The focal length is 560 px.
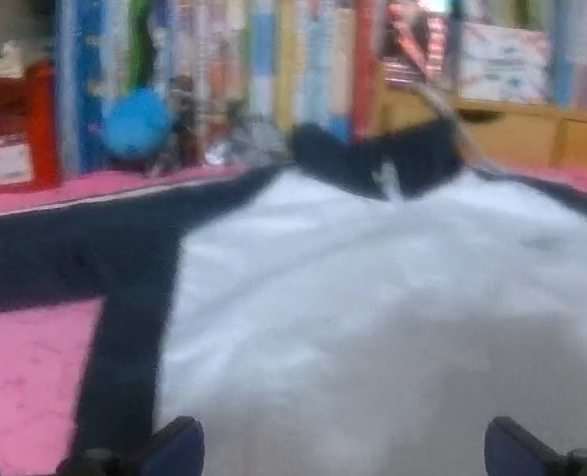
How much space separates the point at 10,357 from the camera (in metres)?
0.30

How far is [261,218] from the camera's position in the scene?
1.526 feet

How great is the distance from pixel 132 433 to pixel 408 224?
303mm

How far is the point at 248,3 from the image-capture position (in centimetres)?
58.1

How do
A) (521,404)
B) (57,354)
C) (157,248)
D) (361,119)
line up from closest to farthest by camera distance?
(521,404), (57,354), (157,248), (361,119)

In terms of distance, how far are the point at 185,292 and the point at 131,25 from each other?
0.34 meters

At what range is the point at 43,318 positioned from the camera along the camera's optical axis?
1.111 feet

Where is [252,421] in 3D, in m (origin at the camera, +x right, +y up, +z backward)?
(-0.019, -0.080, -0.236)

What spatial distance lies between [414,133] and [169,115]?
0.845ft

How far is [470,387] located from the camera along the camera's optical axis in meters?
0.27

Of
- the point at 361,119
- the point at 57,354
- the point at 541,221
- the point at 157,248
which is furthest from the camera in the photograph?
the point at 361,119

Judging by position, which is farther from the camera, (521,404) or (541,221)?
(541,221)

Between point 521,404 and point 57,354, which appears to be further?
point 57,354

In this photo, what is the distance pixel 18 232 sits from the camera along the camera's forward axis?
42.4cm

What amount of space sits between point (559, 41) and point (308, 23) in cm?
32.3

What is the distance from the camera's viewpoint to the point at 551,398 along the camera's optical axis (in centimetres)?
25.7

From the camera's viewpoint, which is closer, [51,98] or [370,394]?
[370,394]

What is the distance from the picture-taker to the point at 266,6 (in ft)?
1.95

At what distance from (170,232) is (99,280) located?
0.08 metres

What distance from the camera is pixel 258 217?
465 mm

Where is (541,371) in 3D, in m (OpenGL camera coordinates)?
(0.136, -0.072, -0.281)

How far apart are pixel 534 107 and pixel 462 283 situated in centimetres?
36.5

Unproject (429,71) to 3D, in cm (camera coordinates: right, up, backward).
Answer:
(15.9, 20.2, -63.6)
